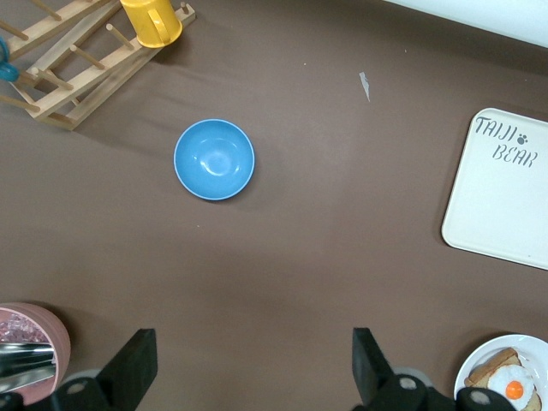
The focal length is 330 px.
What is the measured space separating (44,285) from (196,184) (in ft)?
1.142

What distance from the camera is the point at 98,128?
59.1cm

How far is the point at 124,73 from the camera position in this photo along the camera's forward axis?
1.872ft

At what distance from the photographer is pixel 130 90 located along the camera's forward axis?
23.11 inches

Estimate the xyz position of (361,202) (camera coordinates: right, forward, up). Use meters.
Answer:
(0.157, 0.613, 0.013)

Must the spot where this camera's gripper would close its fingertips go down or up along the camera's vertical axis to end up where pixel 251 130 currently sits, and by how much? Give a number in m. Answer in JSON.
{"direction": "up", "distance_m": 0.204}

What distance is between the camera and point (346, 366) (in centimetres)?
63.5

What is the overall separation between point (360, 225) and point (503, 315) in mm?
332

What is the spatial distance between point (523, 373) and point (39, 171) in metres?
0.963

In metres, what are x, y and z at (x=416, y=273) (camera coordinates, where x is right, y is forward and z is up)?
(0.264, 0.625, -0.122)

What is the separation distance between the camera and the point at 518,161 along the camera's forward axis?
0.609 meters

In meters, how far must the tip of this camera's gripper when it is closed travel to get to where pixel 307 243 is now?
0.457

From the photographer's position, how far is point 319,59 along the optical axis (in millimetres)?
591

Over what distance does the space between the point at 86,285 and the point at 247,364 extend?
1.103 feet

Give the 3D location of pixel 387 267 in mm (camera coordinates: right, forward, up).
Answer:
(208, 623, -110)

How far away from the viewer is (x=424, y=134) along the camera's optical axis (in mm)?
605

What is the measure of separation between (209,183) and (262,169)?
9.8 cm

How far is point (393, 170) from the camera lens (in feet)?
1.999

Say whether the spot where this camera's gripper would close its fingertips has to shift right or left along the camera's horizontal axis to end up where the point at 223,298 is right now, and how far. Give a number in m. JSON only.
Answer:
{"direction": "left", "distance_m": 0.089}

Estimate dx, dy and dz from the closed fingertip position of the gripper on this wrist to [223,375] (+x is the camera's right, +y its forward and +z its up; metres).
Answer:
(-0.093, 0.467, -0.256)

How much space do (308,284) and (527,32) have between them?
0.590 m

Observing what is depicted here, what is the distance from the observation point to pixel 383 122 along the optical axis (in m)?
0.602
